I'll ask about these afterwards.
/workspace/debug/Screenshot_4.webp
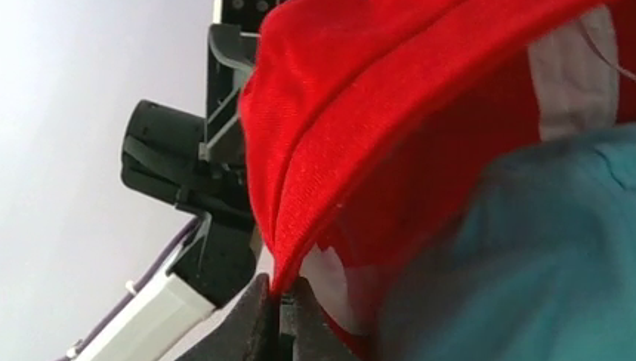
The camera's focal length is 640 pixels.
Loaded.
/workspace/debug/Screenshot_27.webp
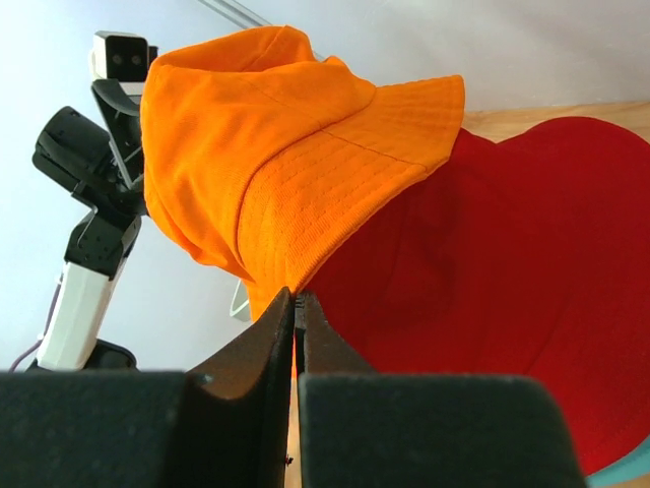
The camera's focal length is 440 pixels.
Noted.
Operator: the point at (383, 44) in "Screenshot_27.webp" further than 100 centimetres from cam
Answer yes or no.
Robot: no
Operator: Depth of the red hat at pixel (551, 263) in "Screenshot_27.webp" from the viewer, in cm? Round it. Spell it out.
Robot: twenty-one centimetres
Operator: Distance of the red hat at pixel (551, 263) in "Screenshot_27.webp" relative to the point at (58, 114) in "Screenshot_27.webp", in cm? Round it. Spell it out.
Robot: forty-five centimetres
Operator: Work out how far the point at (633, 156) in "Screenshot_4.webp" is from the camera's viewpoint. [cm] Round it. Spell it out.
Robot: nineteen centimetres
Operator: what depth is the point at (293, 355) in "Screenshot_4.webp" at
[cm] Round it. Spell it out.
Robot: nine centimetres
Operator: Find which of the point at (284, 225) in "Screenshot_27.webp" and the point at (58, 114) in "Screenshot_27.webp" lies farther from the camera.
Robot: the point at (58, 114) in "Screenshot_27.webp"
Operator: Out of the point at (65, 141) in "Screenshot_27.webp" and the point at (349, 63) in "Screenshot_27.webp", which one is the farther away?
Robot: the point at (349, 63) in "Screenshot_27.webp"
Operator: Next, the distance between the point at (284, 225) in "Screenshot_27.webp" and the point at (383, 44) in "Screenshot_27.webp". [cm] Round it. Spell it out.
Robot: fifty-seven centimetres
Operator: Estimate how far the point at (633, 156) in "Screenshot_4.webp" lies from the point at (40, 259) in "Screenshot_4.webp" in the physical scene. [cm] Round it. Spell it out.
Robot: ninety-three centimetres
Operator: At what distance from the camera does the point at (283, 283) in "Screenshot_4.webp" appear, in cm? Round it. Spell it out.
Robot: thirteen centimetres
